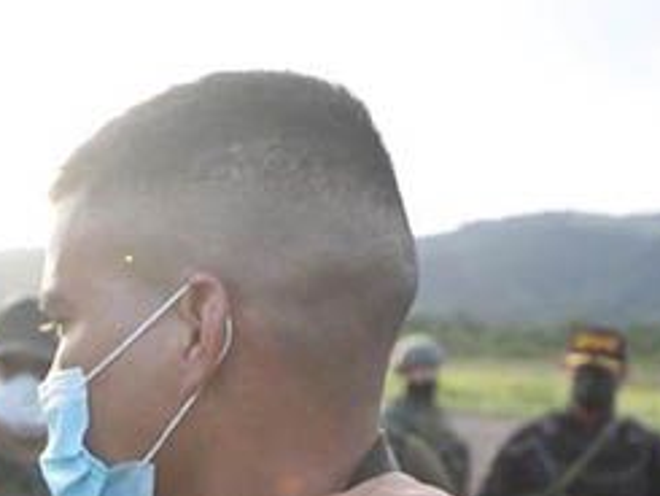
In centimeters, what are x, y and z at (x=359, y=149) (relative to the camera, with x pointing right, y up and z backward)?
(4, 14, -207)

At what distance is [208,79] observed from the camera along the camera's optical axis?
6.72 feet

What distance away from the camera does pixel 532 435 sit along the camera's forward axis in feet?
26.9

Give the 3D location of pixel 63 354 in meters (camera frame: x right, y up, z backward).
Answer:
(-0.39, -0.16, -2.09)

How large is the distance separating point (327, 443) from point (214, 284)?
27 cm

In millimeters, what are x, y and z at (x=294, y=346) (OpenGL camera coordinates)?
(-49, -136, -1962)

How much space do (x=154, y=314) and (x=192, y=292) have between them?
0.21 feet

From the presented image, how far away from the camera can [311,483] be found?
1.97 metres

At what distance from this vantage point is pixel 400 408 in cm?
984

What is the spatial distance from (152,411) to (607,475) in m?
6.32

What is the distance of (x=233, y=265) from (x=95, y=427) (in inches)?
13.3

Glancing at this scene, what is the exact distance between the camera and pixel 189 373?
1978 millimetres

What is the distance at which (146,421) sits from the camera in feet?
6.64

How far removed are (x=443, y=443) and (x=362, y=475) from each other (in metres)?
7.81

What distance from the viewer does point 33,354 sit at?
6328mm

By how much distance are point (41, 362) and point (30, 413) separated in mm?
339

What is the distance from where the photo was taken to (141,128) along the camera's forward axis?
203 centimetres

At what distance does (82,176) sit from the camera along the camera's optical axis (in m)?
2.06
